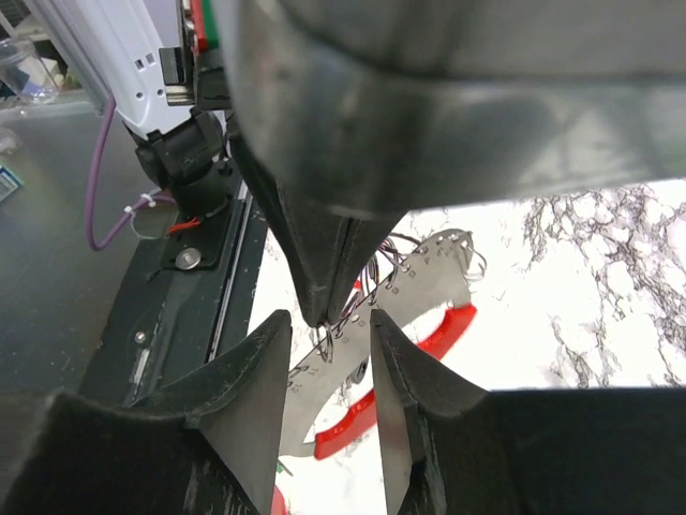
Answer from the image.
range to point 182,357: 419 millimeters
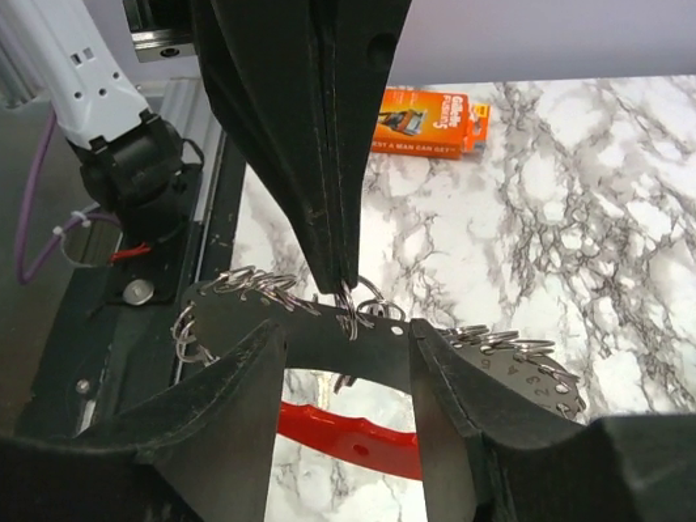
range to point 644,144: 622 millimeters
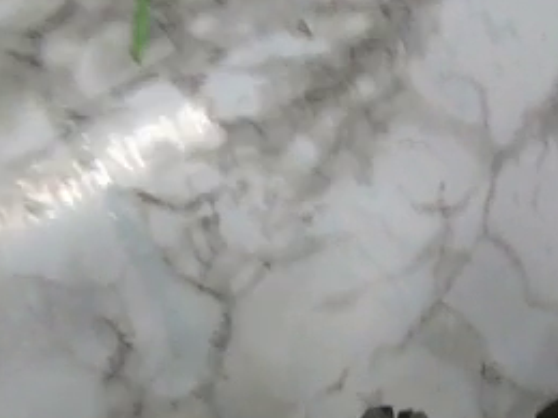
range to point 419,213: 329 millimeters
